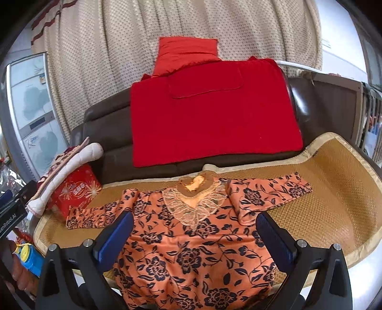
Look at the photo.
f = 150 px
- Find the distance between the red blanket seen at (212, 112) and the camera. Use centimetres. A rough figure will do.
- About 60cm.
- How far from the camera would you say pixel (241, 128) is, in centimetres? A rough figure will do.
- About 58cm.
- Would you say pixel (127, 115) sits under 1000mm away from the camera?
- Yes.
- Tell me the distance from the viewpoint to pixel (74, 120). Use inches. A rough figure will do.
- About 38in.
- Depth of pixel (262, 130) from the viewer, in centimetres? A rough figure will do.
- About 56cm.
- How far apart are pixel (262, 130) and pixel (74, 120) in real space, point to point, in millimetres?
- About 1438mm.
